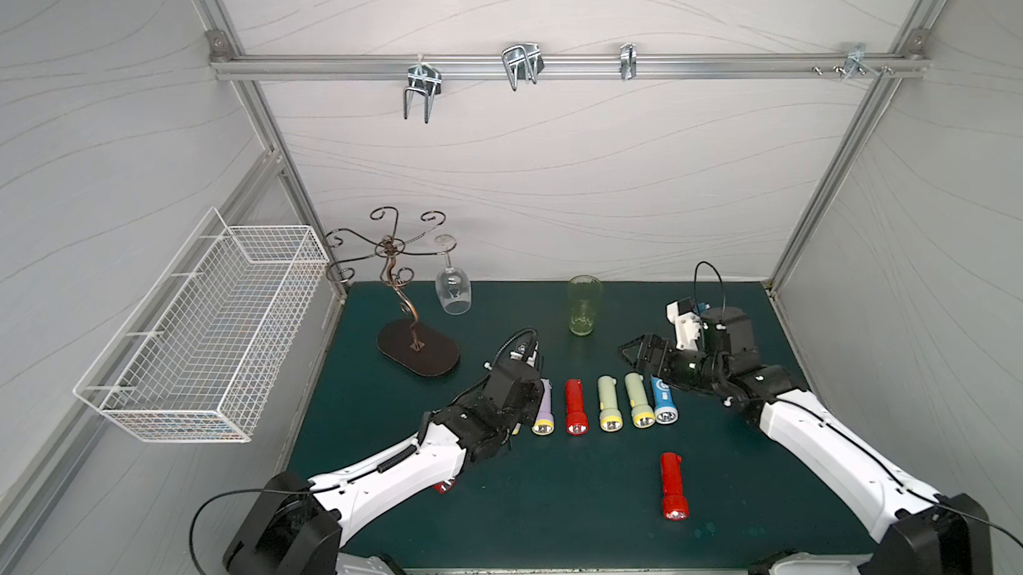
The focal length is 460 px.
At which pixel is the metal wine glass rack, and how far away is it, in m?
(391, 250), 0.864 m
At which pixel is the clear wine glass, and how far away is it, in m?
(454, 286), 0.915 m
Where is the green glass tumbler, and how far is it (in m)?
(583, 291), 1.060 m
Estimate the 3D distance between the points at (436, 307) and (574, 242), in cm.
42.3
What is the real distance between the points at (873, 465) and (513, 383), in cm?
41.8
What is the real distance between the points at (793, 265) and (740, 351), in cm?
71.1
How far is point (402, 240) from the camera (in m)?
0.875
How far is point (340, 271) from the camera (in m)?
1.210
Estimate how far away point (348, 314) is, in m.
1.191
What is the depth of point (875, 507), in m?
0.449
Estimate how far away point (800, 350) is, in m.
1.166
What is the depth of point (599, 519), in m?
0.852
